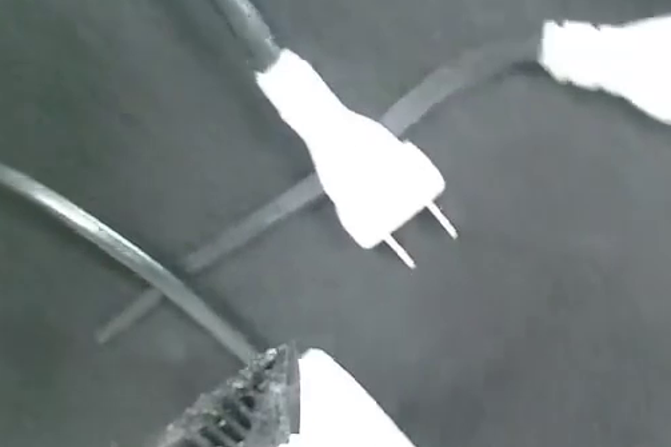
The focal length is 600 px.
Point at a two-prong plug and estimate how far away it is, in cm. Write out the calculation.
Position in the image: (362, 175)
Opposite edges: (281, 52), (408, 221)
Size in pixels = sqrt((408 - 281)**2 + (221 - 52)**2) = 211 px
Physical size ~ 4.9 cm
Depth = focal length * physical size / size in pixels = 600 * 4.9 / 211 = 13.9 cm
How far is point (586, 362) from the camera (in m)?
0.172
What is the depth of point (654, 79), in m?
0.140
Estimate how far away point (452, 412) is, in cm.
17.6
